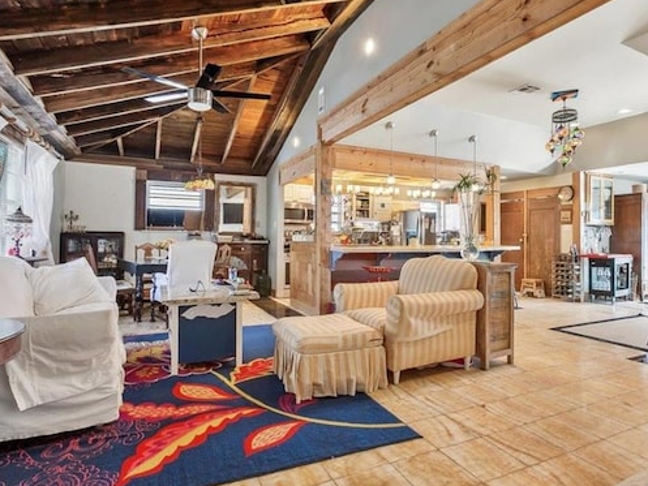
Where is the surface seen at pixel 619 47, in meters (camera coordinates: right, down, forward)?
(2.88, -1.90, 3.60)

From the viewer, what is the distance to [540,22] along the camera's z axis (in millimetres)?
2229

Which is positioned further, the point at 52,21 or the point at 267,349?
the point at 267,349

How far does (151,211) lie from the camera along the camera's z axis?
8010 millimetres

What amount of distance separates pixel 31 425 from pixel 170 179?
6580 millimetres

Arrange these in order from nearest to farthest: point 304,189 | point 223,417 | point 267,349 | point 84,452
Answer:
point 84,452 < point 223,417 < point 267,349 < point 304,189

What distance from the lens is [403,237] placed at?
8.61m

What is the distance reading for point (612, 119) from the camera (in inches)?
244

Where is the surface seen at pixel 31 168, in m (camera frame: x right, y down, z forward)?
(-3.81, -0.97, 5.11)

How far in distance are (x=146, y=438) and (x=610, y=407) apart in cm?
314

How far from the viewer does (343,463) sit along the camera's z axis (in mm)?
2034

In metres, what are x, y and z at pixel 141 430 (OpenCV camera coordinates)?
(-1.13, 1.17, 2.41)

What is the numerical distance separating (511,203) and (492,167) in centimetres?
206

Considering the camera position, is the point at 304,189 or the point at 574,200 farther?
the point at 304,189

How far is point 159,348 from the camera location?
4142mm

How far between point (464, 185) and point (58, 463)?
399cm

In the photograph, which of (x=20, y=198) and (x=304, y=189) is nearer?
(x=20, y=198)

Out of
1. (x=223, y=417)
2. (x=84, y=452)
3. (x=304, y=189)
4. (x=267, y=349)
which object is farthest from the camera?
(x=304, y=189)

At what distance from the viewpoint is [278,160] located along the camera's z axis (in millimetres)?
8001

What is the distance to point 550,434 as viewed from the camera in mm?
2289

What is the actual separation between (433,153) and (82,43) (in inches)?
211

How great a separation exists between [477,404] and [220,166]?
24.0 ft

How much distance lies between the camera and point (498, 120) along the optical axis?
640 centimetres
